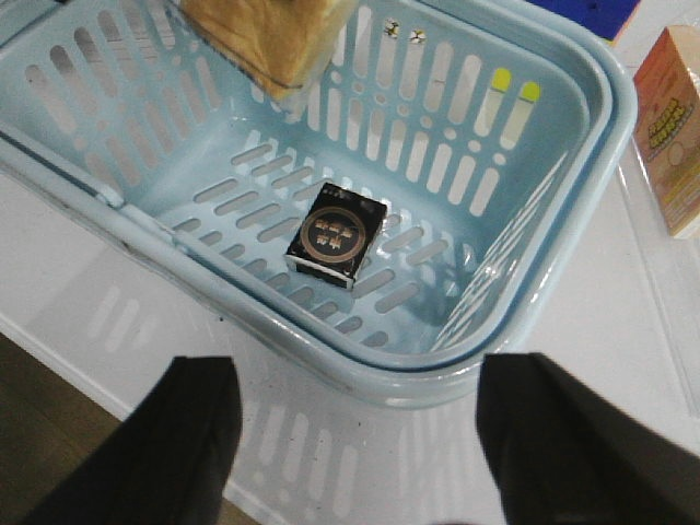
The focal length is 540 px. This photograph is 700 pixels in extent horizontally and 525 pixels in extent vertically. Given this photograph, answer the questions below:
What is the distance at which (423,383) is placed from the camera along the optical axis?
195 millimetres

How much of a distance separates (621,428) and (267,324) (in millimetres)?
143

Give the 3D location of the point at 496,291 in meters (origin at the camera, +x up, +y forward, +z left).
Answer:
(-0.017, 0.225, -0.062)

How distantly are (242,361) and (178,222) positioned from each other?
12.6 cm

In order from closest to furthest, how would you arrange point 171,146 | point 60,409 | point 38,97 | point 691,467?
point 691,467
point 38,97
point 171,146
point 60,409

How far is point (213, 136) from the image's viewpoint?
1.544 ft

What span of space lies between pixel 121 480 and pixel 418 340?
32.6cm

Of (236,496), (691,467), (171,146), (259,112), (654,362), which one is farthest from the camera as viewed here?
(259,112)

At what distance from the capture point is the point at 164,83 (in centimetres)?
39.9

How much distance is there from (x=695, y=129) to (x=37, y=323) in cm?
51.1

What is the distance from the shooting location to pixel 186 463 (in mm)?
82

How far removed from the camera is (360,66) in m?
0.376

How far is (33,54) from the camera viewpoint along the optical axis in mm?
302

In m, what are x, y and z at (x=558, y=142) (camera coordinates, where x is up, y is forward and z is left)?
(0.061, 0.308, -0.120)

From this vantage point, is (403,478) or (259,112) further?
(259,112)

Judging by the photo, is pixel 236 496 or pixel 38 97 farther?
pixel 236 496

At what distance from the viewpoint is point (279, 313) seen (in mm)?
209

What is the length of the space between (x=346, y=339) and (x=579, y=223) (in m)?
0.113

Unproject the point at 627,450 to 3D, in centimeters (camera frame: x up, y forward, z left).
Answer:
(-2.9, 7.8, -4.0)

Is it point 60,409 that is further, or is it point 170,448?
point 60,409

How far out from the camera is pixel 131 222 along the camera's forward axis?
8.74 inches

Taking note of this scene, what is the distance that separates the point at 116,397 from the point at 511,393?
0.343m

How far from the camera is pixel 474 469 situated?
1.176ft
